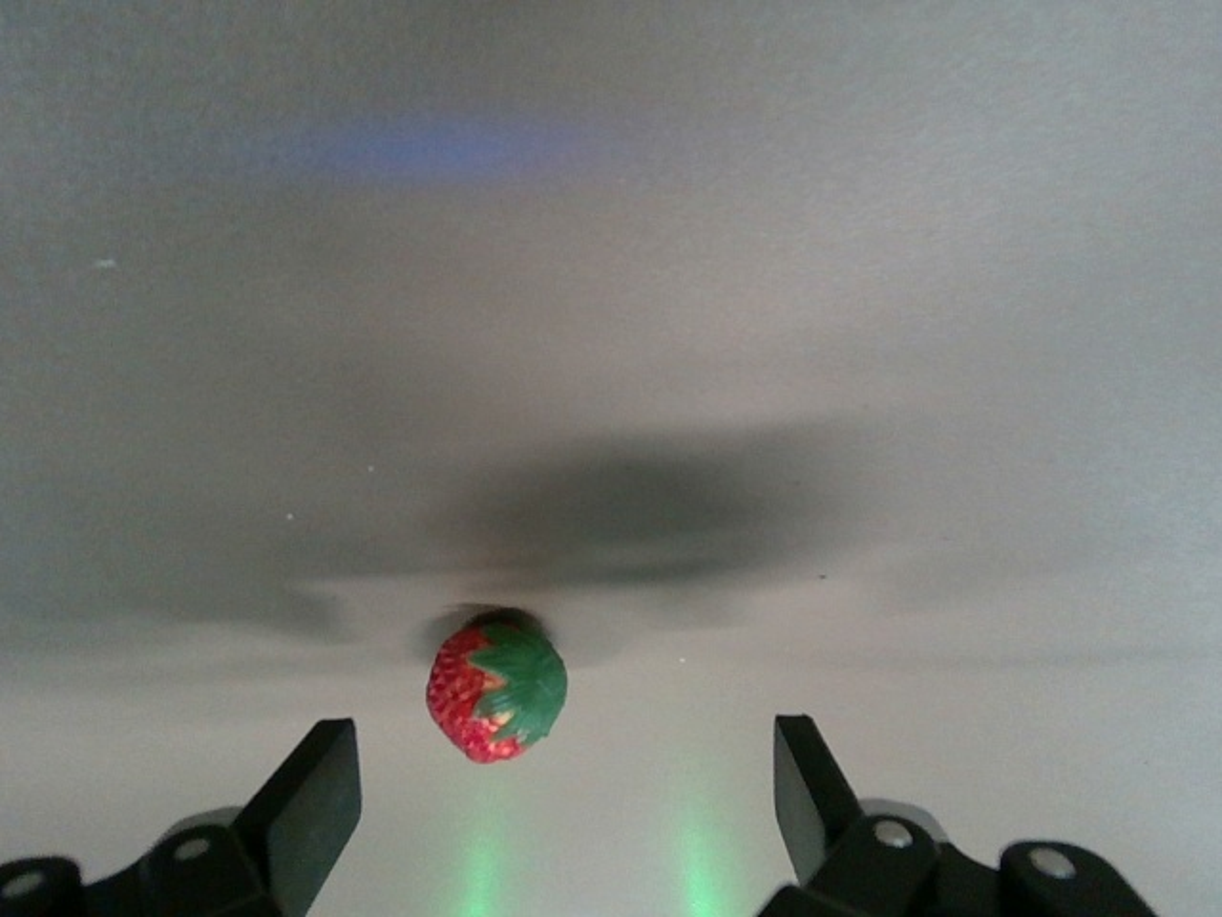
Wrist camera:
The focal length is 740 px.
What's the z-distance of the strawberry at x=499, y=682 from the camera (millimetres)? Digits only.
166
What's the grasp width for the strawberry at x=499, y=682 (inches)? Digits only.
1.2
